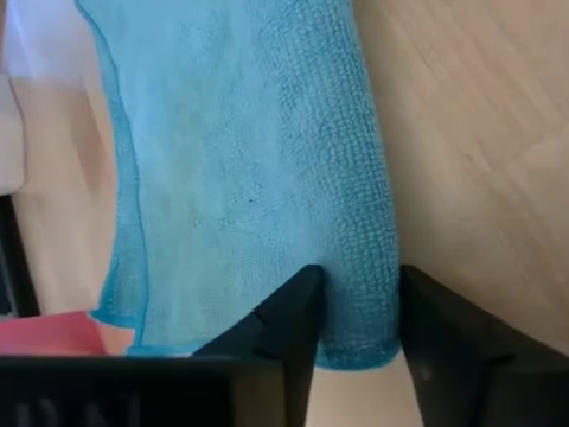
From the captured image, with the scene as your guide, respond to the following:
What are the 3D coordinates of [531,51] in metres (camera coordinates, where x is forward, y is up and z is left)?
(0.076, 0.034, -0.052)

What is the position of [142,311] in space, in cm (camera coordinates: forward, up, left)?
(21.4, -5.3, 7.5)

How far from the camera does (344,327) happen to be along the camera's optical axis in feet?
0.330

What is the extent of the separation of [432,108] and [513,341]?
58 mm

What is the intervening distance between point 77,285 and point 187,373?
343 millimetres

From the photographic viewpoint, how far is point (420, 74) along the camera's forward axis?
95 mm

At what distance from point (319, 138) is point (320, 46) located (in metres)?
0.024

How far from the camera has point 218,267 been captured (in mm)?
155

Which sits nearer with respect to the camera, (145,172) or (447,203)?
(447,203)

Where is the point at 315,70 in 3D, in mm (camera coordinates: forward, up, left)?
(105, 39, -9)

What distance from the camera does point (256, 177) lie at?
0.430ft

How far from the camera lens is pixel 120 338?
27.6 cm

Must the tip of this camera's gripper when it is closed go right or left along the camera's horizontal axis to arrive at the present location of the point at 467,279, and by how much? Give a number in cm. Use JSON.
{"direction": "right", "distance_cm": 2.4}

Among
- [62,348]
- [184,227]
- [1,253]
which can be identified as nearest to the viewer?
[184,227]

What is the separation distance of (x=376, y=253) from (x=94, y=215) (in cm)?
24.7

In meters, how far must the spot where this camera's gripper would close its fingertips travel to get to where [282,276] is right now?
0.028

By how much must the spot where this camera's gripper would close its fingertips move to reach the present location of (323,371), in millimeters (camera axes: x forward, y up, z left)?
(26, -36, 8)

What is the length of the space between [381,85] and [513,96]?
1.35 inches

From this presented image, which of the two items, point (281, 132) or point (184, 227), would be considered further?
point (184, 227)

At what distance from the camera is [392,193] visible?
0.340ft

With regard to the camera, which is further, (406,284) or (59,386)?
(406,284)

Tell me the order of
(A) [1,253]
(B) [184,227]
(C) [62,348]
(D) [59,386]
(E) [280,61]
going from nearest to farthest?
(D) [59,386] → (E) [280,61] → (B) [184,227] → (C) [62,348] → (A) [1,253]

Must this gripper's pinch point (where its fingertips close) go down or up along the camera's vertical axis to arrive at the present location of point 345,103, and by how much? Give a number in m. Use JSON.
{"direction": "up", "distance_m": 0.049}

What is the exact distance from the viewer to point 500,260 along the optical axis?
8.4 cm

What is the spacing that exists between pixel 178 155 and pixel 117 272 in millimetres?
96

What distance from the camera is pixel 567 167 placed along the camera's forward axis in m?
0.073

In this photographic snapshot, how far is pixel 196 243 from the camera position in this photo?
0.548ft
